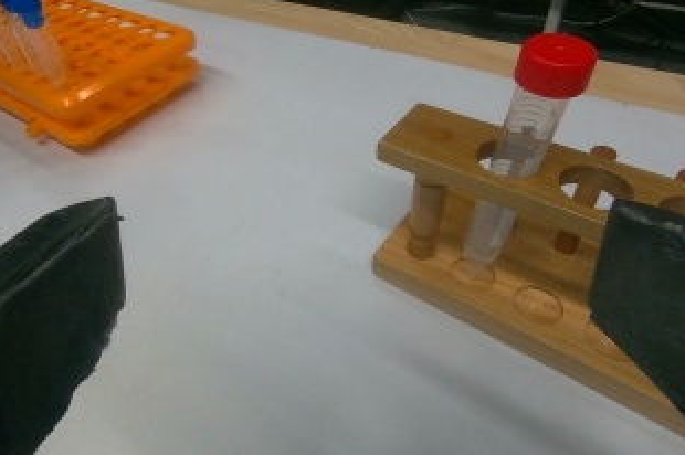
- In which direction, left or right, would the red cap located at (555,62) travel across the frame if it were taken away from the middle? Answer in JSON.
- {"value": "right"}
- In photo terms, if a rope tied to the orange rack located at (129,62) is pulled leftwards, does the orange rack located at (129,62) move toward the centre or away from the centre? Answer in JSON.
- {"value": "away from the centre"}
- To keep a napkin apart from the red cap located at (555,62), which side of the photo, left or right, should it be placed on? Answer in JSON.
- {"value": "left"}
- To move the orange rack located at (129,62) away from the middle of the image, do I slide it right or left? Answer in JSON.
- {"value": "left"}
